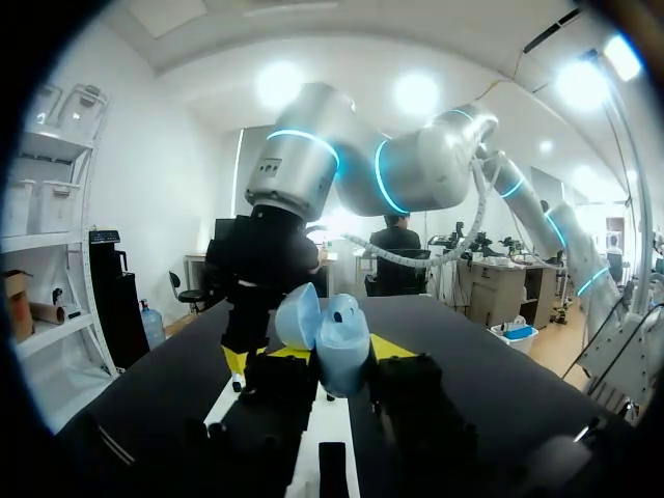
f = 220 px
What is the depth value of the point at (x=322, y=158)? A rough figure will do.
It's roughly 22 cm from the lens.
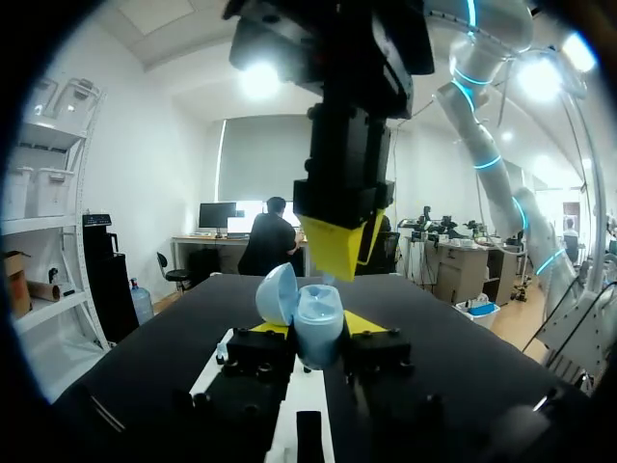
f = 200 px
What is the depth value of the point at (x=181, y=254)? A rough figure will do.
It's roughly 218 cm from the lens.
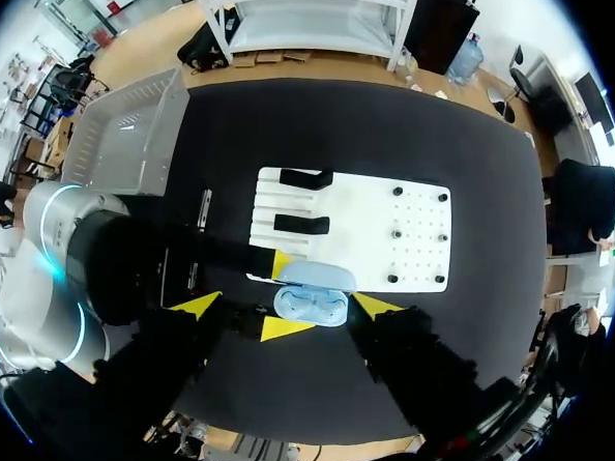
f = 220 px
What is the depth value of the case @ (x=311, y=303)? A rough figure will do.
It's roughly 13 cm from the lens.
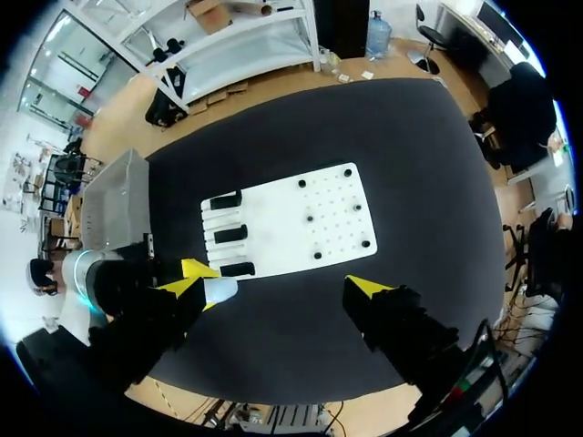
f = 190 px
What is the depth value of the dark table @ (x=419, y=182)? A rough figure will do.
It's roughly 29 cm from the lens.
